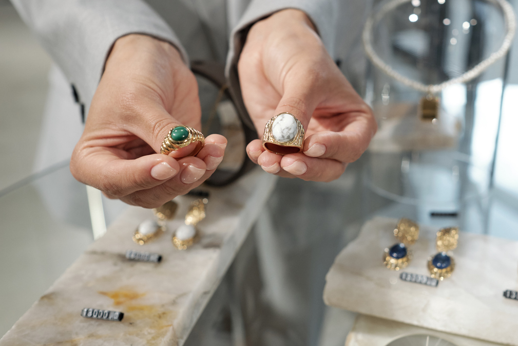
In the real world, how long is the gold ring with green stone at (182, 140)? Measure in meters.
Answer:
0.023
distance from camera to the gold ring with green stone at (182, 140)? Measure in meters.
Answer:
0.375
